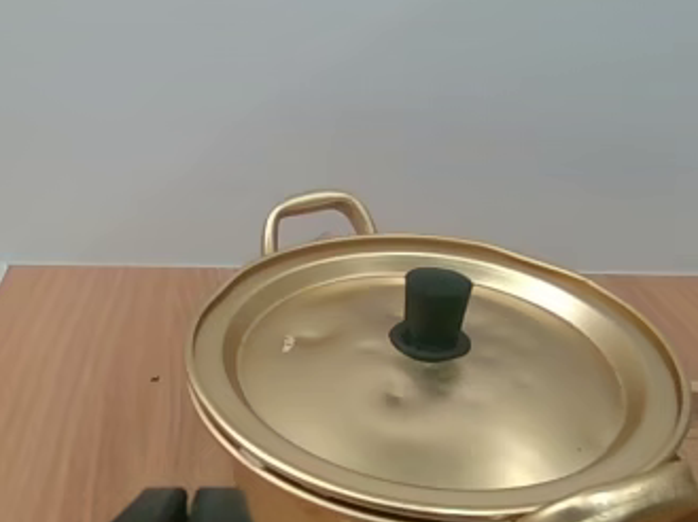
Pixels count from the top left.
Estimate the camera's range to pixel (x=408, y=315). Measure in inches. Roughly is fine. -> About 11 in.
Which of the two, pixel (x=435, y=450) or pixel (x=559, y=181), is further from the camera? -> Pixel (x=559, y=181).
How far into the scene is pixel (x=609, y=262), counting from the camera, in inches? Roughly is fine. -> About 20 in.
Give the depth of pixel (x=168, y=26) relative to the camera. Measure in inches. Roughly is fine. -> About 17 in.
Which one is closer to the lens, pixel (x=525, y=344) or pixel (x=132, y=136), in this image? -> Pixel (x=525, y=344).
Pixel (x=559, y=181) to pixel (x=168, y=26), how far, in inches? Roughly is fine. -> About 9 in.
distance from pixel (x=609, y=262) to pixel (x=132, y=136), in inches? Roughly is fine. -> About 11 in.
